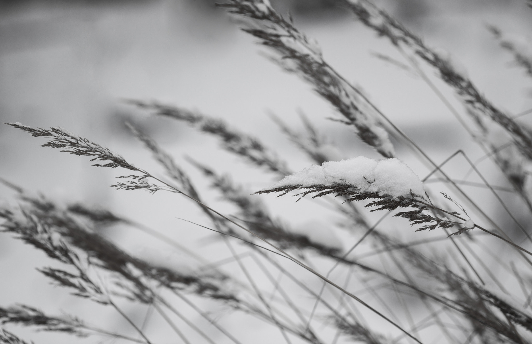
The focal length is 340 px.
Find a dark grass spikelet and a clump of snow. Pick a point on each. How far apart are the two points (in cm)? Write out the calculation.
Dark grass spikelet: pixel (378, 202), depth ≈ 19.9 cm
Clump of snow: pixel (359, 176), depth ≈ 20.0 cm
Offset in the image plane ≈ 1.8 cm
Depth offset = 20.0 - 19.9 = 0.1 cm
Total distance = √(offset in the image plane² + depth offset²) = √(1.8² + 0.1²) = 1.8 cm
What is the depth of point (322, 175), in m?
0.20
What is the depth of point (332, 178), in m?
0.20
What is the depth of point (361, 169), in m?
0.20
